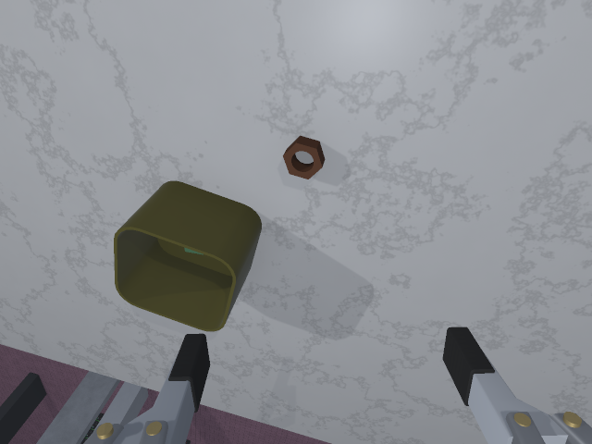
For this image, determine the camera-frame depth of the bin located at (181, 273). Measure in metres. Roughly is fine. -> 0.46 metres
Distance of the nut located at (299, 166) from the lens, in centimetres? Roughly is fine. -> 36 centimetres
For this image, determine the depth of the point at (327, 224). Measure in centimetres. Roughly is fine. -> 40 centimetres
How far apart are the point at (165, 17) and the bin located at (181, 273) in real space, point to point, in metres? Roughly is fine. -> 0.27 metres
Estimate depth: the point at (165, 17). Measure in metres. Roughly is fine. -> 0.32 metres
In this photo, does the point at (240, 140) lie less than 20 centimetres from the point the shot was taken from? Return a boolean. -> False
